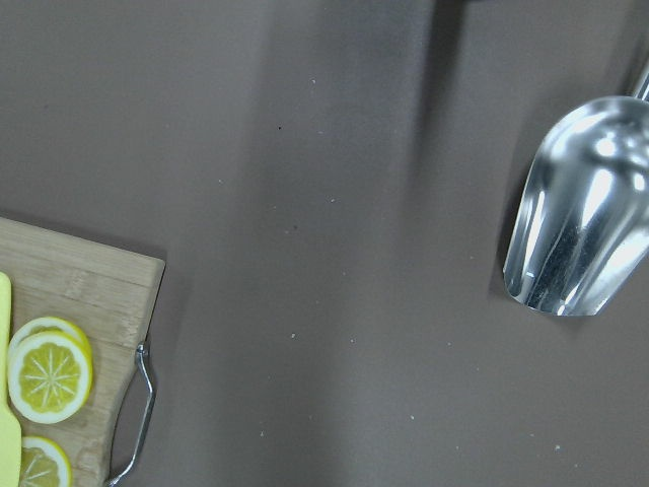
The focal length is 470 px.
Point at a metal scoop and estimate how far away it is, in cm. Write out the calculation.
Position in the image: (580, 238)
Edge pixels: (561, 315), (618, 96)
Size in pixels = √((618 - 561)² + (315 - 96)²) = 226 px
Actual size ≈ 14.9 cm
Distance from the camera = focal length × actual size / size in pixels = 470 × 14.9 / 226 = 31.0 cm
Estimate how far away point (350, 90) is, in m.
0.355
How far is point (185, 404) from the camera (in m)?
0.345
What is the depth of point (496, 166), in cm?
34.7
